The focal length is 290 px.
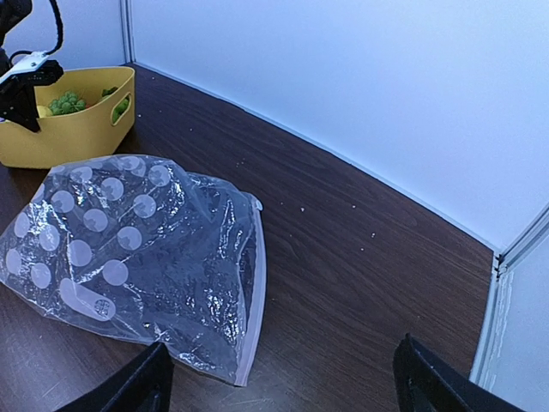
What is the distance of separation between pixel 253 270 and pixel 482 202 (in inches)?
16.12

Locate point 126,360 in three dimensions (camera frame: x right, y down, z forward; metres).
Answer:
(-0.161, 0.165, 0.248)

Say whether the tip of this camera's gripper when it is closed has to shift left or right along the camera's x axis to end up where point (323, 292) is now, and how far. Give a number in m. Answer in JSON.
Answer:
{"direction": "right", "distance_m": 0.053}

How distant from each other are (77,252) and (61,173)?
94 millimetres

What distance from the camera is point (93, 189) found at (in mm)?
263

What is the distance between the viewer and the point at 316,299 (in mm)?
334

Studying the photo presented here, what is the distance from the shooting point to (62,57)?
0.620 metres

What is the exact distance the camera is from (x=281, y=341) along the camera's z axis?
0.962 feet

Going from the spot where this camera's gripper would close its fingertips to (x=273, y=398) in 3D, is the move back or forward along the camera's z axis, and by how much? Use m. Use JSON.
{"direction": "forward", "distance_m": 0.155}

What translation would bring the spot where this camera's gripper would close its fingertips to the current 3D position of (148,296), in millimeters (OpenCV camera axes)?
(-129, 36, 165)

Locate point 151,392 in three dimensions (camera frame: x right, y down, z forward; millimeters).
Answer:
(-42, 62, 75)

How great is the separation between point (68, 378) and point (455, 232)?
59.9 centimetres

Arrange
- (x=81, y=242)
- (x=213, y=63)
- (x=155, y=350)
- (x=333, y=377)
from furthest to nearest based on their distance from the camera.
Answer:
1. (x=213, y=63)
2. (x=333, y=377)
3. (x=81, y=242)
4. (x=155, y=350)

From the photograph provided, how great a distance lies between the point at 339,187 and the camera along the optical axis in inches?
18.85

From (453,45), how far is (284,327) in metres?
0.452

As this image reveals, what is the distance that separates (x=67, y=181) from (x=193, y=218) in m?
0.149

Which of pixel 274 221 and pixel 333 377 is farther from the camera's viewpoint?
pixel 274 221

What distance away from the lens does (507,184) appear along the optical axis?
1.254 ft

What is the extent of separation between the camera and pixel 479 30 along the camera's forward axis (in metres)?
0.298

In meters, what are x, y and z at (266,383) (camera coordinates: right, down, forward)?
(-0.013, 0.182, 0.258)

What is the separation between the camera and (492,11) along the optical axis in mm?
269

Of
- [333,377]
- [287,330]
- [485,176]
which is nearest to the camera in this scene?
[333,377]

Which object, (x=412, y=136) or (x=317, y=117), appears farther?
(x=317, y=117)

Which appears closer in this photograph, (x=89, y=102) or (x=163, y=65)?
(x=89, y=102)

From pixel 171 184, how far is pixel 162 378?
0.843ft

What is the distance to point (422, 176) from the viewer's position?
48.1cm

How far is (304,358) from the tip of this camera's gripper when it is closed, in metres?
0.221
